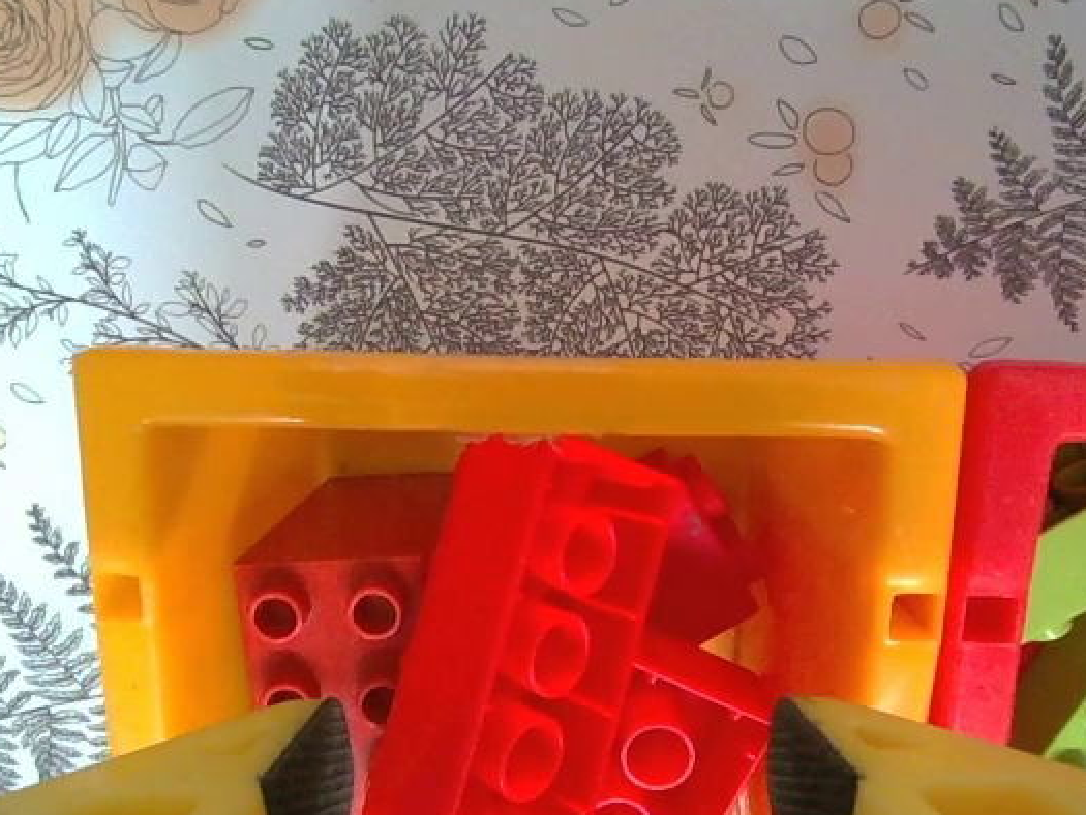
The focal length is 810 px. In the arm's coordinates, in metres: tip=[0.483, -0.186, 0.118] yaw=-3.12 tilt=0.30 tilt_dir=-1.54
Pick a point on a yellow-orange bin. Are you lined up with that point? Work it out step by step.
Yellow-orange bin: at (518, 387)
Going straight down, the gripper lands at: (557, 647)
Error right in the image ~ -0.004 m
Error up in the image ~ 0.039 m
Image right, in the arm's axes = (cos(yaw), sin(yaw)) = (cos(-3.12), sin(-3.12)) = (-1.000, -0.022)
Image up, in the arm's axes = (-sin(yaw), cos(yaw)) = (0.022, -1.000)
Move = error right * image right + error up * image up = -0.004 * (-1.000, -0.022) + 0.039 * (0.022, -1.000) = (0.005, -0.039) m
New position = tip + move = (0.483, -0.186) + (0.005, -0.039) = (0.488, -0.225) m
Length of the move = sqrt(0.005**2 + (-0.039)**2) = 0.039 m
Lined up (within 0.02 m)? 0.039 >= 0.02, so no
